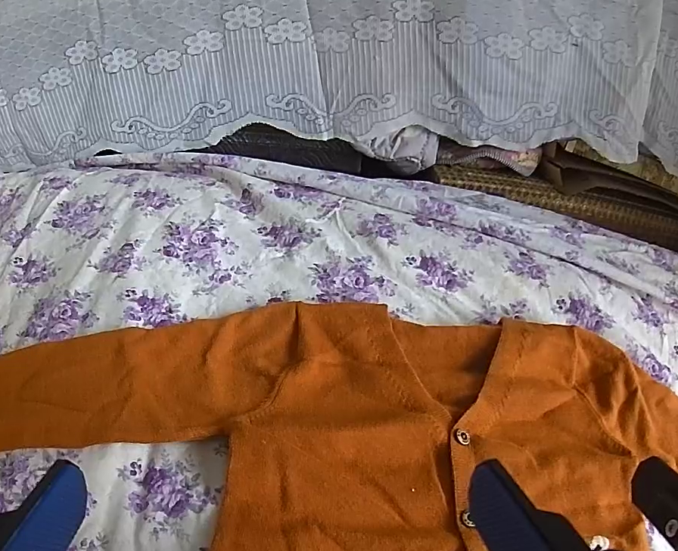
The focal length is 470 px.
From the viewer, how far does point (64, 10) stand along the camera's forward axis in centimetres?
48.2

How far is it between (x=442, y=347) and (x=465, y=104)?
0.35 m

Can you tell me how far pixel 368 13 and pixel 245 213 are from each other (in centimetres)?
30.4

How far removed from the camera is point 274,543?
0.775ft

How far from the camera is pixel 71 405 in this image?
282 millimetres

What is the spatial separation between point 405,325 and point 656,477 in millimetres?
278

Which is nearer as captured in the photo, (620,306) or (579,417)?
(579,417)

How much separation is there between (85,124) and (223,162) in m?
0.25

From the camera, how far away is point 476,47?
527 millimetres

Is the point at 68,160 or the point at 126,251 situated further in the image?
the point at 68,160

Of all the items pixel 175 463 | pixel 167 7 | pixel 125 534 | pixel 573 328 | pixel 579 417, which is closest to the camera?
pixel 125 534

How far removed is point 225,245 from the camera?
45.5 centimetres

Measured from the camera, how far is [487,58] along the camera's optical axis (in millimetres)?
533

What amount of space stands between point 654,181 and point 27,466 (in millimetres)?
845

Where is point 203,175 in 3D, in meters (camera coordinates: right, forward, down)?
(-0.166, 0.562, -0.130)

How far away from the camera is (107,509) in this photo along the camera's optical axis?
9.31 inches

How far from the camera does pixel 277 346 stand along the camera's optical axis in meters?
0.36

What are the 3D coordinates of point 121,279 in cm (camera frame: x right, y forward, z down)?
(-19.5, 39.0, 0.0)

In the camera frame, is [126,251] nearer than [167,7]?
Yes

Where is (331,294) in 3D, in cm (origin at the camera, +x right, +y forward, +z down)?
(-0.7, 42.9, 1.7)

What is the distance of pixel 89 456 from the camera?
25.6cm

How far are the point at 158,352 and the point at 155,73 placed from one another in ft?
1.38

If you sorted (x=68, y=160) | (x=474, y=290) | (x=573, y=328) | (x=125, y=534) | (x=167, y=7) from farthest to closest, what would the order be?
(x=68, y=160) > (x=167, y=7) > (x=474, y=290) > (x=573, y=328) > (x=125, y=534)
